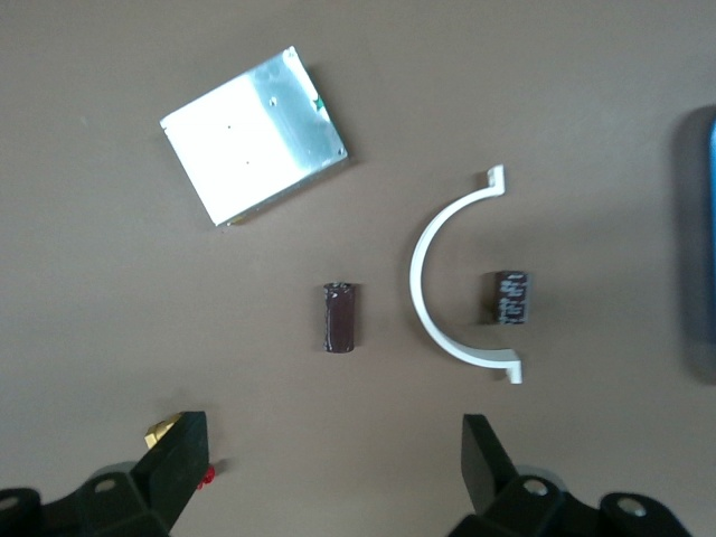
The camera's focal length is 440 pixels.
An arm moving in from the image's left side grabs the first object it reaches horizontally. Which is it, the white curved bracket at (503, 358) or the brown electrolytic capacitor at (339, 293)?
the brown electrolytic capacitor
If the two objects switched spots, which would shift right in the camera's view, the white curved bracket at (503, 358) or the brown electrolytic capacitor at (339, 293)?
the brown electrolytic capacitor
